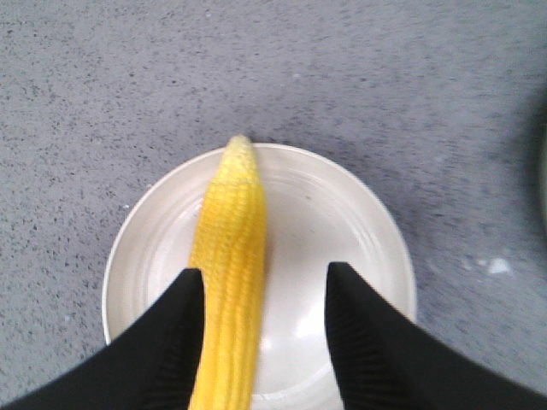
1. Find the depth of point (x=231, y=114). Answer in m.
0.305
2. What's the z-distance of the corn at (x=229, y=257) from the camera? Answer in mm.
240
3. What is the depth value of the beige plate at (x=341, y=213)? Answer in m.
0.279
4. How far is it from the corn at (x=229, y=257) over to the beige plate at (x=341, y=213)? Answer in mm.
84
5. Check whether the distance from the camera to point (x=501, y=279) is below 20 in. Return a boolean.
true
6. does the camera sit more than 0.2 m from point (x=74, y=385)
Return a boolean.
false
